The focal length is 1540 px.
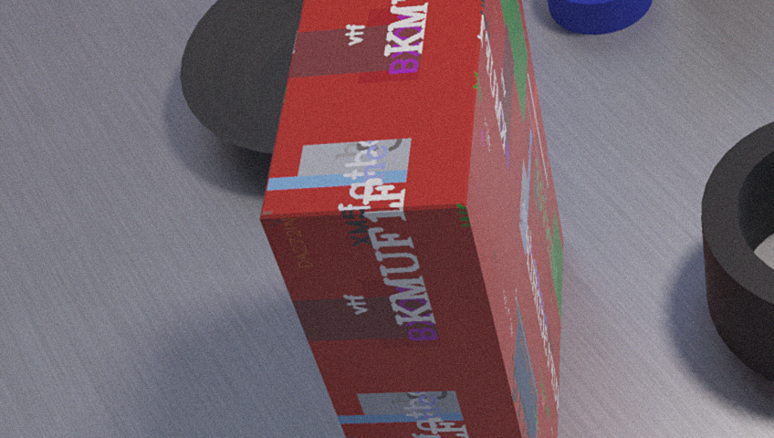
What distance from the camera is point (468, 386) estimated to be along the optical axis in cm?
46.0

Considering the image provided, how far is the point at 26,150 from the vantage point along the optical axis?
74.1cm

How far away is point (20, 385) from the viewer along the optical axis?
25.35 inches

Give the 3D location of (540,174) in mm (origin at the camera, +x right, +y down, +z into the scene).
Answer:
(57, -16, 568)

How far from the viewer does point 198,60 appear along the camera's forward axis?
0.726 metres

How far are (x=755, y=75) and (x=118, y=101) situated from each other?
0.302 metres

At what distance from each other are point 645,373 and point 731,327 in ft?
0.123

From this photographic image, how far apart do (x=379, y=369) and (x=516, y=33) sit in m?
0.132

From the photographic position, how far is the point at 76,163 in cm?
72.7

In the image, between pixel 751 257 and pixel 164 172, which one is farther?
pixel 164 172

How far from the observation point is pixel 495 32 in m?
0.470

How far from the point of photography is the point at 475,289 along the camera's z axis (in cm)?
42.4

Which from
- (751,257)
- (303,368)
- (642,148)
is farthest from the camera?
(642,148)

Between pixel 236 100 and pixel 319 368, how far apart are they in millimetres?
283

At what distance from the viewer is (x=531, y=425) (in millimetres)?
503

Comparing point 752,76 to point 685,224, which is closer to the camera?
point 685,224

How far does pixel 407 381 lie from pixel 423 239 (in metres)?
0.067

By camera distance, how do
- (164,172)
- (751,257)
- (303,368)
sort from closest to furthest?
(751,257) < (303,368) < (164,172)

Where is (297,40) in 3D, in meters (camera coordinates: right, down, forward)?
(-0.027, -0.053, 0.454)

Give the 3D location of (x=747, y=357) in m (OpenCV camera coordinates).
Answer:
(0.135, 0.052, 0.574)

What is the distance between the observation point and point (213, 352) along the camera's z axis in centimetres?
63.5

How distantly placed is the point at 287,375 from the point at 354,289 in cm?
19.7

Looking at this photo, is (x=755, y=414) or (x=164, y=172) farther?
(x=164, y=172)
